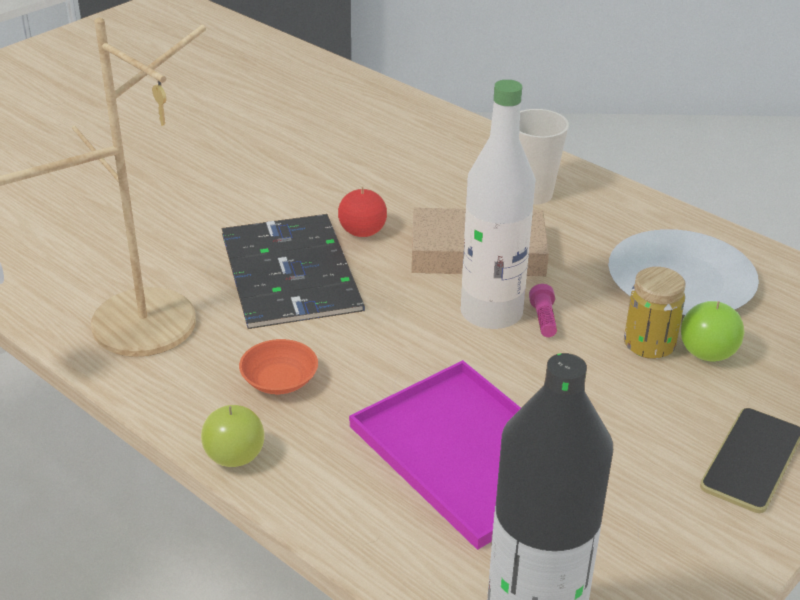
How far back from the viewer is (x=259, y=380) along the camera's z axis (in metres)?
1.342

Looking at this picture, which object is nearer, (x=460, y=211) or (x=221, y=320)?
(x=221, y=320)

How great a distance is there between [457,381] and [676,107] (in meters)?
2.678

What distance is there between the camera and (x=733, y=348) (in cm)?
135.4

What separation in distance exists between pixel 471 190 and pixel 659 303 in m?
0.245

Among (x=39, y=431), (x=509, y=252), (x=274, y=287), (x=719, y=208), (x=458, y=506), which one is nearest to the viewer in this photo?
(x=458, y=506)

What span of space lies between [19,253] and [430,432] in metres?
0.617

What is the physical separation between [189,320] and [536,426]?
2.028 feet

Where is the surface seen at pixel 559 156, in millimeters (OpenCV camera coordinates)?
(215, -193, 1611)

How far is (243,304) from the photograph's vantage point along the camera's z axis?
1.445 meters

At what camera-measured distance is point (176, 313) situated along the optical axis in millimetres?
1422

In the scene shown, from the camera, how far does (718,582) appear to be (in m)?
1.126

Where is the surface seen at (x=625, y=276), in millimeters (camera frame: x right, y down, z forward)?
(282, -29, 1497)

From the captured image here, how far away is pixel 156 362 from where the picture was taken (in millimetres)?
1371

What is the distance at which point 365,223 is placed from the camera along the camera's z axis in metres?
1.544

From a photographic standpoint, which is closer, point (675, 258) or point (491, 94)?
point (675, 258)

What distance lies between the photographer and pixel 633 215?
64.18 inches
